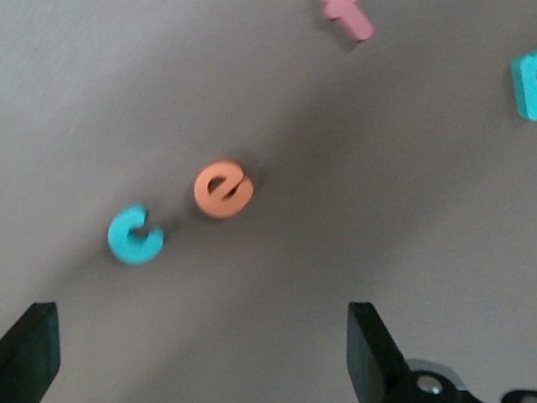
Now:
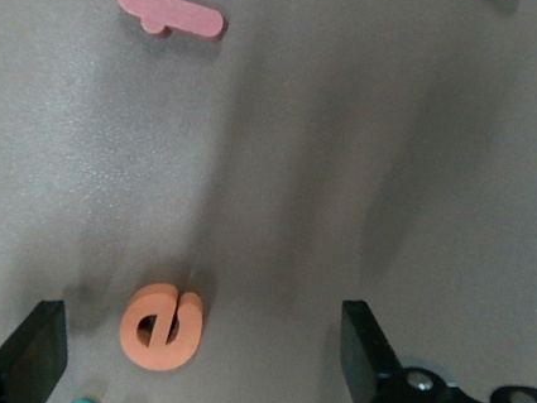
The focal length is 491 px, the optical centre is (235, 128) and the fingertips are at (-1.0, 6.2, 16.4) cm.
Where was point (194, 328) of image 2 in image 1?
[243, 199]
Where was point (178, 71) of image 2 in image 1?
[321, 45]
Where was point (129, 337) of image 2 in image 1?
[201, 183]
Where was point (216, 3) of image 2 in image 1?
[375, 21]
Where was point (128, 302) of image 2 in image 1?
[213, 162]
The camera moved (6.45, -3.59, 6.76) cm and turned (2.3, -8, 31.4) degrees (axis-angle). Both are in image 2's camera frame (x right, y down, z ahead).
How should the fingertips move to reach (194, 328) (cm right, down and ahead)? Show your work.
Match in image 1: (243, 199)
Lens distortion: small
Corrected for the turn = (243, 199) rotated by (-2.3, 8, -31.4) degrees = (351, 186)
Disparity in x = 351 - 194 = 157 px
Pixels from centre = 351 - 235 = 116 px
Depth = (focal length * move right - pixels from centre * move ahead) / disparity = (491 * 6.45 - 116 * 6.76) / 157 = (3166.95 - 784.16) / 157 = 2382.79 / 157 = 15.2 cm
Right of the camera = (x - centre x) * depth / focal length = (194 - 235) * 15.2 / 491 = -1.3 cm
Down from the camera = (y - centre y) * depth / focal length = (328 - 128) * 15.2 / 491 = 6.2 cm
From the fingertips = (right, down, depth) - fingertips = (-1.3, 6.2, 15.2) - (-1.0, 6.2, 16.4) = (-0.3, 0.0, -1.2) cm
If I closed now, would that point be between the fingertips? yes
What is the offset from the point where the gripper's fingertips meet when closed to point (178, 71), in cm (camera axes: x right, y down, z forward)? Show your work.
Match in image 1: (321, 45)
Lens distortion: small
Corrected for the turn = (321, 45) rotated by (-2.3, 8, -31.4) degrees = (337, 10)
Disparity in x = 337 - 178 = 159 px
Pixels from centre = 337 - 235 = 102 px
Depth = (focal length * move right - pixels from centre * move ahead) / disparity = (491 * 6.45 - 102 * 6.76) / 159 = (3166.95 - 689.52) / 159 = 2477.43 / 159 = 15.6 cm
Right of the camera = (x - centre x) * depth / focal length = (178 - 235) * 15.6 / 491 = -1.8 cm
Down from the camera = (y - centre y) * depth / focal length = (71 - 128) * 15.6 / 491 = -1.8 cm
From the fingertips = (right, down, depth) - fingertips = (-1.8, -1.8, 15.6) - (-1.0, 6.2, 16.4) = (-0.8, -8.0, -0.8) cm
If I closed now, would that point be between the fingertips? no
